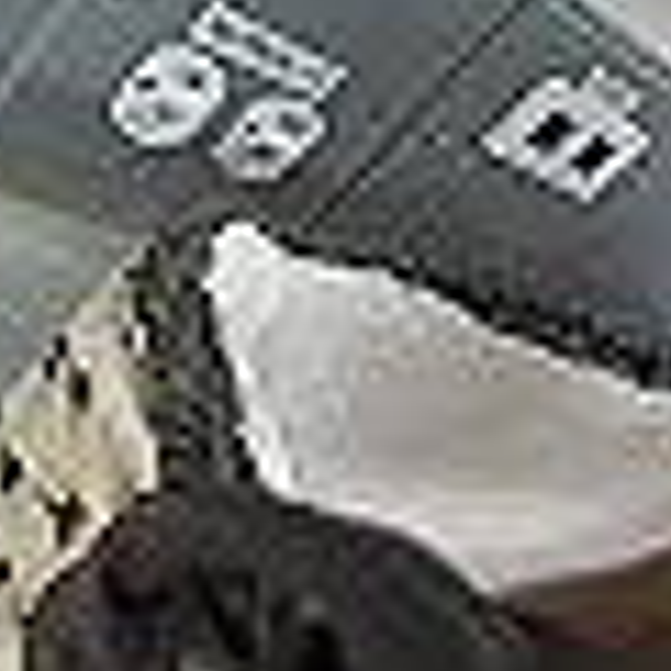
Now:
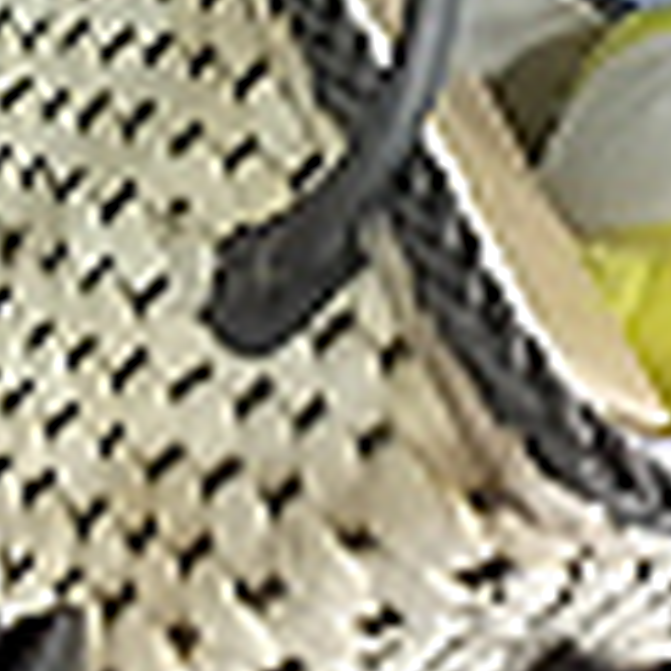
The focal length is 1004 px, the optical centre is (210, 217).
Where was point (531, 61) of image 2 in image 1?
out of view
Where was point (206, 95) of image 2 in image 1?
out of view
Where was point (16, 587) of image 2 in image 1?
out of view
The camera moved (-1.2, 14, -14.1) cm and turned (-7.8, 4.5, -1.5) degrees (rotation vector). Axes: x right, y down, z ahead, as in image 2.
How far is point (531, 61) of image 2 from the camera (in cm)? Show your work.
Match in image 1: out of view, so can't triangulate
Estimated depth ~ 51.1 cm
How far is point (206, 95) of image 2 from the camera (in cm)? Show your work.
Match in image 1: out of view, so can't triangulate
Estimated depth ~ 26.3 cm
